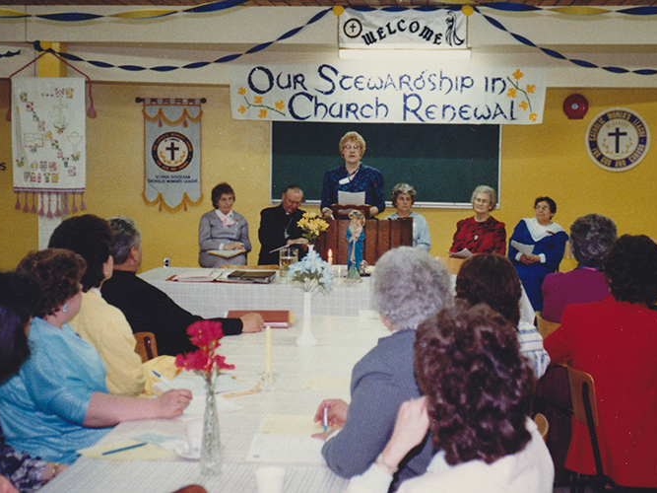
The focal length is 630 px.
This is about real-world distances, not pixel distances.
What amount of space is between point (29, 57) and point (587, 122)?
607 centimetres

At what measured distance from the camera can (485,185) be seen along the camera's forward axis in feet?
21.6

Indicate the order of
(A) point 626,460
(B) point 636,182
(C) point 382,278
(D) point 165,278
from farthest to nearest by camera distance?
(B) point 636,182 → (D) point 165,278 → (A) point 626,460 → (C) point 382,278

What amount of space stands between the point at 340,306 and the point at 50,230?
12.4 feet

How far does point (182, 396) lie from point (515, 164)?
593 centimetres

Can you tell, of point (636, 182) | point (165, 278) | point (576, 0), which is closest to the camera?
point (165, 278)

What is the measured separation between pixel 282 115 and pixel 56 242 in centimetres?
390

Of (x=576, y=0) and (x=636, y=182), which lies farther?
(x=636, y=182)

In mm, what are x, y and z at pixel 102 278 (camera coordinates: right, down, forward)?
(-929, 132, 2621)

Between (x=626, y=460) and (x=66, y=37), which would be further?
(x=66, y=37)

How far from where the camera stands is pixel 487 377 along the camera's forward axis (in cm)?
124

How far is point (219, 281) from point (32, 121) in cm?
314

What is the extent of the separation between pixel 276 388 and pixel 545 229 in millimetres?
4527

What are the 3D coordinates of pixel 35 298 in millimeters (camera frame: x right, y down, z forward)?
(-857, 152, 1872)

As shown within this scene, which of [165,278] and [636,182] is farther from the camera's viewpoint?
[636,182]

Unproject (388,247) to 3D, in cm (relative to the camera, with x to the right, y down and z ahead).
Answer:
(46, 1, 480)

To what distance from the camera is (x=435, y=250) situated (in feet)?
24.3

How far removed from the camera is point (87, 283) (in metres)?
2.54

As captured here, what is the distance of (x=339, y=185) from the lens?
18.9 feet

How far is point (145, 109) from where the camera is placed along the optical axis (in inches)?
291

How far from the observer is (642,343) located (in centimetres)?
230

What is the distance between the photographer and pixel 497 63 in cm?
640

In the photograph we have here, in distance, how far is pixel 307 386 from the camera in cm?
233
